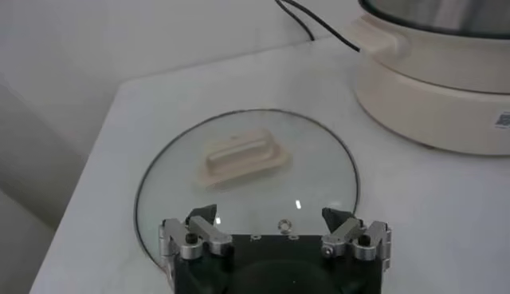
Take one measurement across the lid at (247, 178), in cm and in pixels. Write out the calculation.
Actual size ≈ 28.6 cm
Endpoints: (137, 196), (352, 161)
Size in the image = √((352 − 137)² + (196 − 161)²) = 218 px
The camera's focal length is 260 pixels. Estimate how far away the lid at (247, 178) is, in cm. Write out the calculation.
Distance = focal length × actual size / size in the image = 260 × 28.6 / 218 = 34.1 cm
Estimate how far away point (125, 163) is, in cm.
40.3
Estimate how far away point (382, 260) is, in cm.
14.8
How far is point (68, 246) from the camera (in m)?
0.314
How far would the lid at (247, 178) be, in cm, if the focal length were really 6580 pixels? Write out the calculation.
Distance = focal length × actual size / size in the image = 6580 × 28.6 / 218 = 863.2 cm
